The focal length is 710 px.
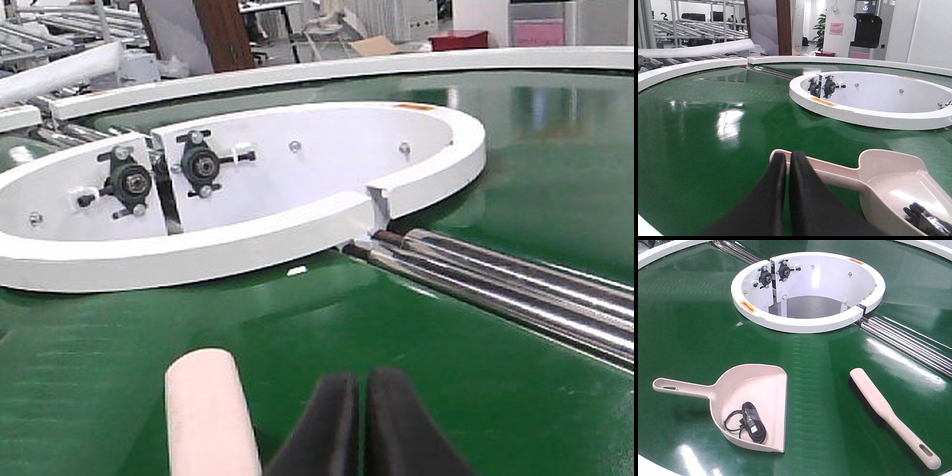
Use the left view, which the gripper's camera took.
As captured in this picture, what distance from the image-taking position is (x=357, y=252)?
662 millimetres

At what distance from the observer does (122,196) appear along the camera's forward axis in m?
1.059

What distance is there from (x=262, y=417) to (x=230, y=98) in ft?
4.165

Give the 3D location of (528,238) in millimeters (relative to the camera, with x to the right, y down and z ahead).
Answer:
(194, 0, 642)

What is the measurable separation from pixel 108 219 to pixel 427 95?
2.147ft

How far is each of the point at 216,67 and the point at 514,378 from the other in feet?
5.974

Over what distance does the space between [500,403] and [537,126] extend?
0.689m

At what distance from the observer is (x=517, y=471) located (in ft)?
1.171

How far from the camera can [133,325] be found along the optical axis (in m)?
0.573

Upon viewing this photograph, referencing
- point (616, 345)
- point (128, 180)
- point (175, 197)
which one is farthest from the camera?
point (175, 197)

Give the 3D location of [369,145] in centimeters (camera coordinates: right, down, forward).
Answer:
(8.2, -14.4, 110.1)

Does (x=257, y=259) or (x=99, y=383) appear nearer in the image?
(x=99, y=383)

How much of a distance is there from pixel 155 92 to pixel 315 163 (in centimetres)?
64.1

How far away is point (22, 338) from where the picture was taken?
1.894 ft

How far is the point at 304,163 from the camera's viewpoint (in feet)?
3.797

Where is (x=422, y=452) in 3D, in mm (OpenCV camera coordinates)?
(13, 27, 89)

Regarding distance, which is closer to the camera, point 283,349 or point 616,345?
point 616,345

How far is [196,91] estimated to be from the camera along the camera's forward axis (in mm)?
1677

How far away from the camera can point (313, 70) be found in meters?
1.715

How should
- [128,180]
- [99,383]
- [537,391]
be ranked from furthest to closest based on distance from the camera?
[128,180]
[99,383]
[537,391]

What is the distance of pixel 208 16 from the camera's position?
205.0 centimetres

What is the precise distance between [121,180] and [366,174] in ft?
1.204

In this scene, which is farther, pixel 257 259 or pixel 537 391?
pixel 257 259
